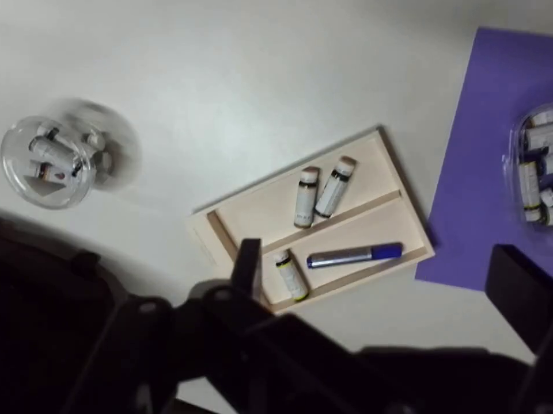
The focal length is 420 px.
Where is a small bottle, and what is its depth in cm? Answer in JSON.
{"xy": [335, 186], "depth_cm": 53.2}
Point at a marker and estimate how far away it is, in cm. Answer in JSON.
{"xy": [379, 252], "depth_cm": 55.9}
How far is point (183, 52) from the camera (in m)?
0.524
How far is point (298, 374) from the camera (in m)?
0.081
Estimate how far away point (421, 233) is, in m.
0.546
